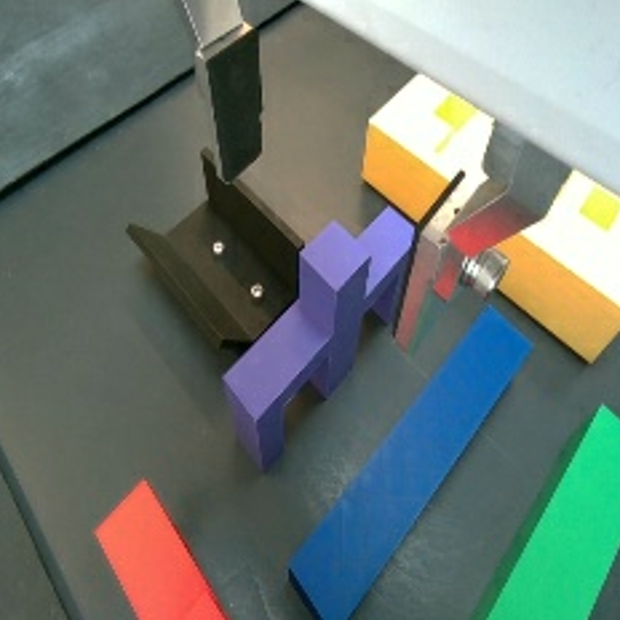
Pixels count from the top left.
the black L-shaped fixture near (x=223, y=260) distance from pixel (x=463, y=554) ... 9.8 in
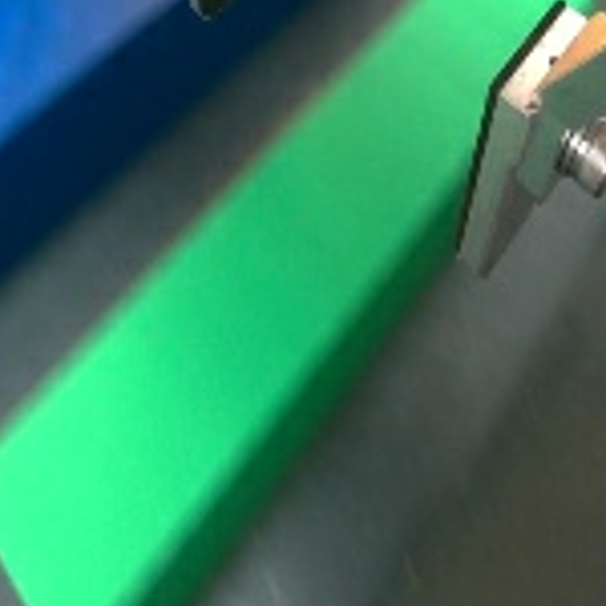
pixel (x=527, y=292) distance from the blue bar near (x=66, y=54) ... 5.5 in
